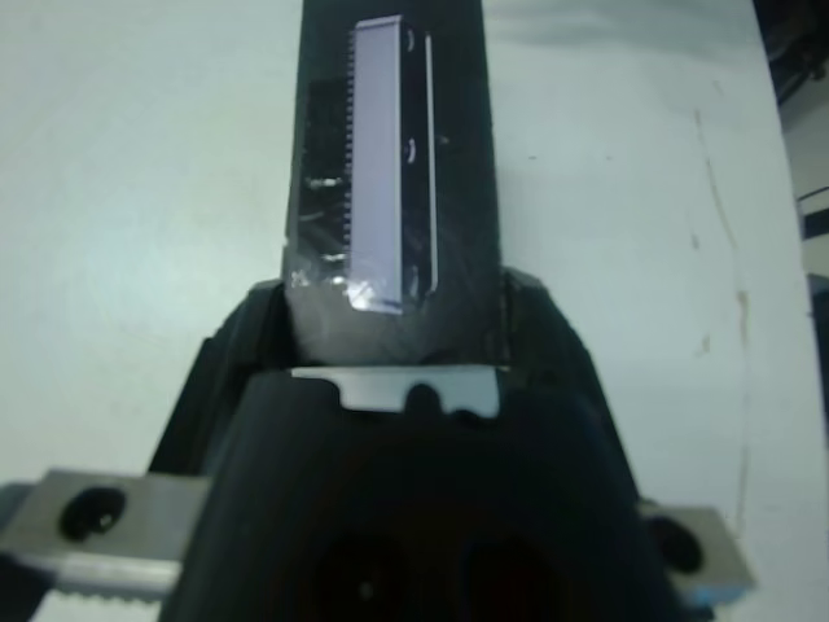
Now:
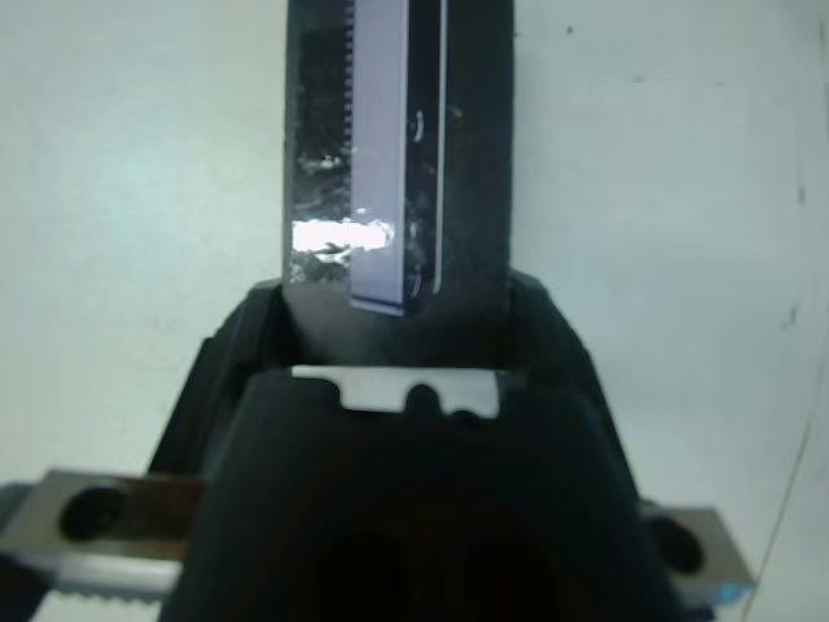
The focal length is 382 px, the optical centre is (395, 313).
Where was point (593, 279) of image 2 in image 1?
hidden
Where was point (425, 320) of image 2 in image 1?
moved
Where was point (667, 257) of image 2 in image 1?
[576, 290]
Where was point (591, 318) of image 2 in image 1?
hidden
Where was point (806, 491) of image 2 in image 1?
[758, 526]
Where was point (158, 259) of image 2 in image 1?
[137, 278]
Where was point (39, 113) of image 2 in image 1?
[63, 165]
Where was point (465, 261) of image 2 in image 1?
moved
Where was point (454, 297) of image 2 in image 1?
moved
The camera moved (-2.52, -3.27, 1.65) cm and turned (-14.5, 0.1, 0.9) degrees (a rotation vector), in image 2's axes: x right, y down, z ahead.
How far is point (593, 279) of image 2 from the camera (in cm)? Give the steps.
Match in image 1: hidden, so can't triangulate
Depth by eye ≈ 14.7 cm
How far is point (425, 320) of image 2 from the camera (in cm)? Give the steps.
Match in image 1: it moved, so can't triangulate
Depth by eye ≈ 9.7 cm
